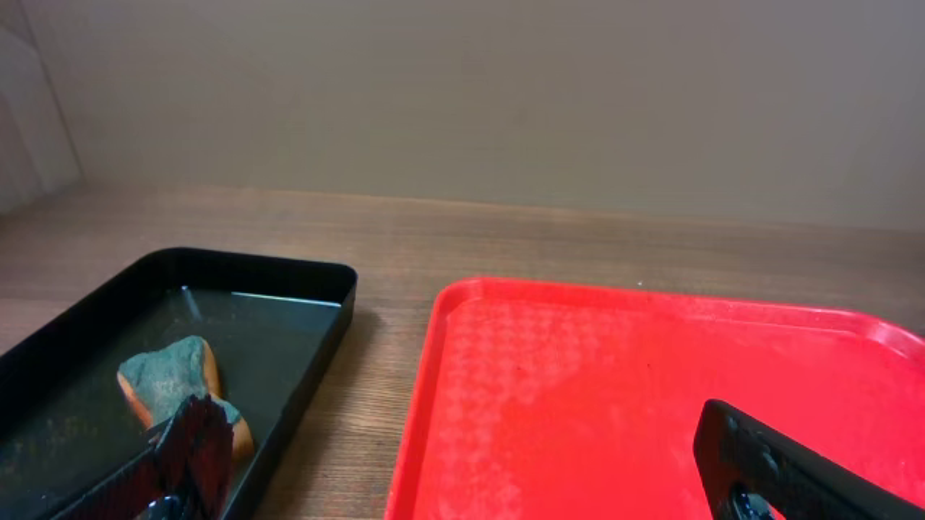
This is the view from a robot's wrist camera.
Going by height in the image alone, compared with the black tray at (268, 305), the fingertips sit lower.
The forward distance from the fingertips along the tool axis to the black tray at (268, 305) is 26.9 centimetres.
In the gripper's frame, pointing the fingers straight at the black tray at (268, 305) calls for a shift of 16.6 centimetres to the left and 13.6 centimetres down.
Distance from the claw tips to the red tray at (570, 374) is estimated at 27.0 centimetres.
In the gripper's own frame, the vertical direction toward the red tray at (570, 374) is down.
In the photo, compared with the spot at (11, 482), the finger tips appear higher.
